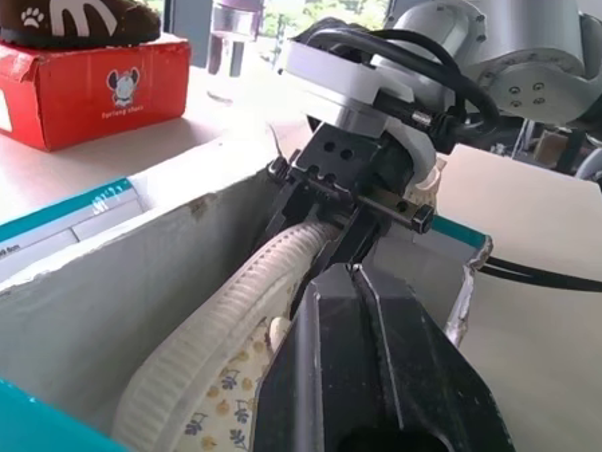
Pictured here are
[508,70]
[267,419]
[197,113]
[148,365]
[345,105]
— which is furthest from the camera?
[197,113]

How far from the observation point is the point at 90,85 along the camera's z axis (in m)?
0.49

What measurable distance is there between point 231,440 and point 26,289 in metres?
0.08

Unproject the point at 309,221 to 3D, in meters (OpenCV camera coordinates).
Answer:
(0.004, -0.001, 0.251)

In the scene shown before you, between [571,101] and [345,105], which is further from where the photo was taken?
[571,101]

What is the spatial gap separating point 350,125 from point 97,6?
350 mm

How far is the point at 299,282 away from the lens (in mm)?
218

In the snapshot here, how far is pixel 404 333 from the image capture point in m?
0.07

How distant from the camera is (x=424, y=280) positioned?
0.868 feet

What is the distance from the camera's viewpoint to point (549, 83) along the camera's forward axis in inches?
11.49

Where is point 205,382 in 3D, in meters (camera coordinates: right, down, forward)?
(-0.033, 0.055, 0.180)

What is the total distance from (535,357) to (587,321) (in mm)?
79

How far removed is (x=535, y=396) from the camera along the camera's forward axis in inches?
11.81

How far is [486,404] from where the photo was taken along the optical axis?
63 mm

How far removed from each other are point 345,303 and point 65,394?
159 millimetres

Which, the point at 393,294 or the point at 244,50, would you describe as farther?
the point at 244,50

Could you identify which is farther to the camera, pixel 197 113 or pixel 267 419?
pixel 197 113

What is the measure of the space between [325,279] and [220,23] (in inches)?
25.74

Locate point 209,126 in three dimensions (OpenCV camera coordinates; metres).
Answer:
(-0.105, -0.112, 0.613)

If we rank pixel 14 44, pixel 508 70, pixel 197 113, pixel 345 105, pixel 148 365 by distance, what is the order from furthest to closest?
pixel 197 113
pixel 14 44
pixel 508 70
pixel 345 105
pixel 148 365

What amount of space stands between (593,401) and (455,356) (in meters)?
0.30

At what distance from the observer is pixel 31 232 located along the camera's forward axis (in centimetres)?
25.5

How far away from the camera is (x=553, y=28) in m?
0.28
